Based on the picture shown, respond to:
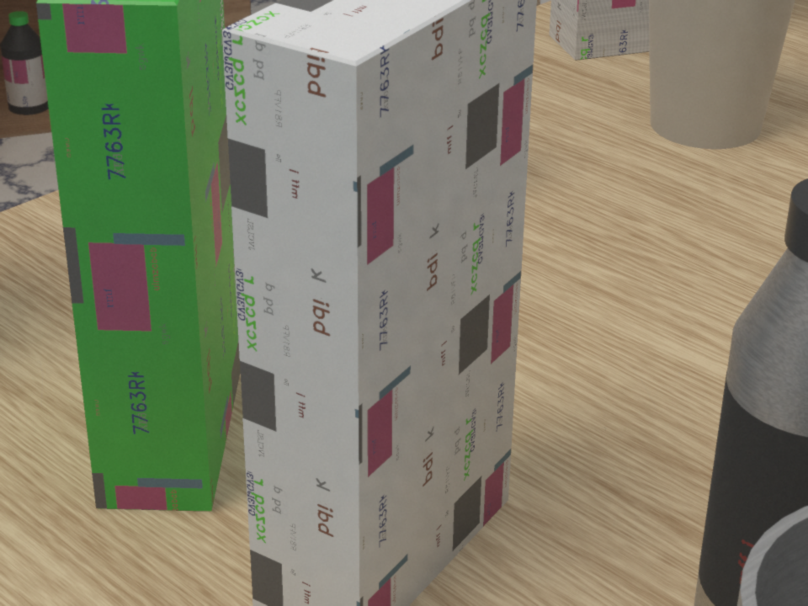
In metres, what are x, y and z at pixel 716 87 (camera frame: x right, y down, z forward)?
(0.148, -0.102, 0.737)

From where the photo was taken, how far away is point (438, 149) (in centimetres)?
40.8

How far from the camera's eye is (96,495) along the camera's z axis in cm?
51.4

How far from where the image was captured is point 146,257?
46.7 centimetres

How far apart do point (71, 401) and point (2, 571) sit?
0.093 m

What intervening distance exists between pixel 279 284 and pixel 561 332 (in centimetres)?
22.7

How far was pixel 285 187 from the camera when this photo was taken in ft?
1.285

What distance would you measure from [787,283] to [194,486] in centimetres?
20.9

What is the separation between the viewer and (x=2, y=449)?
54.6 centimetres

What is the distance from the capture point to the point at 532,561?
49.8 cm

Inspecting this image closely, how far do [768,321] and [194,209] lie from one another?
17.0cm

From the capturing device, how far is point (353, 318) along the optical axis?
399 millimetres

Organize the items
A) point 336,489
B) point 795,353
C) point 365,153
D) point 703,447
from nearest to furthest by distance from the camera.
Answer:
point 365,153 < point 795,353 < point 336,489 < point 703,447

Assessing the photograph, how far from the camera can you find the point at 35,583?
0.487 meters

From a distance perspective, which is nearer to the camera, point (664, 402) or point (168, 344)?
point (168, 344)

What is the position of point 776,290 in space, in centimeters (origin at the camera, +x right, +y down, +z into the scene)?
(9.8, -0.3, 41.1)

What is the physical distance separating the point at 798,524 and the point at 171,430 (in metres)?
0.222

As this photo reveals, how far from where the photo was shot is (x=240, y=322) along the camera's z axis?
42.3 centimetres

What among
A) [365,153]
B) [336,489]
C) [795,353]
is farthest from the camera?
[336,489]

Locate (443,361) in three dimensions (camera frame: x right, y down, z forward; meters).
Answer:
(0.011, 0.017, 0.448)

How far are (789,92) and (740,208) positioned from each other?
0.459 ft

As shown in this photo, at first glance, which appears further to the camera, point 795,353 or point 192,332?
point 192,332
